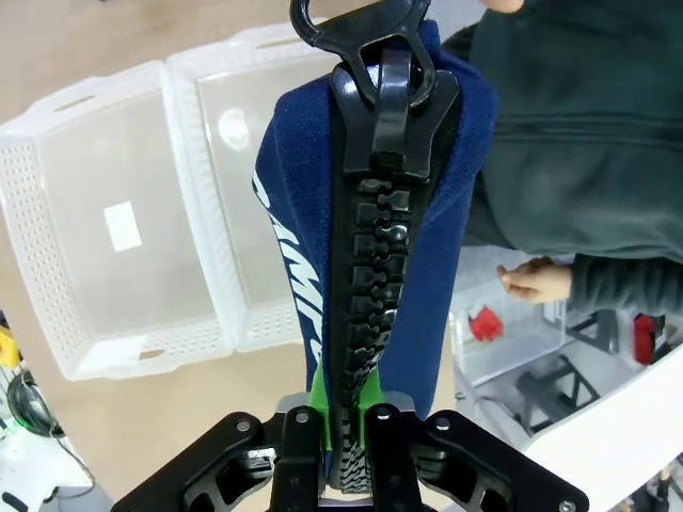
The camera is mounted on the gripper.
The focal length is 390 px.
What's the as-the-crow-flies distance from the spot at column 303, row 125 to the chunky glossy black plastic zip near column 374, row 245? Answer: Close to 3.4 cm.
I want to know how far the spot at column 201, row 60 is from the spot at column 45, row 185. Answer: I'd say 24.0 cm.
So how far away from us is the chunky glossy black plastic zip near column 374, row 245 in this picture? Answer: Its depth is about 8.9 cm.
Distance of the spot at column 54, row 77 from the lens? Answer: It's 30.8 cm away.
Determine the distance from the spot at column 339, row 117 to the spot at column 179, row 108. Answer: approx 27.2 cm
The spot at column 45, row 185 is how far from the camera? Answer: That's 34.3 cm.
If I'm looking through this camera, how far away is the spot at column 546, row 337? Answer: About 155.7 cm.
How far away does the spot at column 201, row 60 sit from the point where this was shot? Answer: About 29.4 cm.
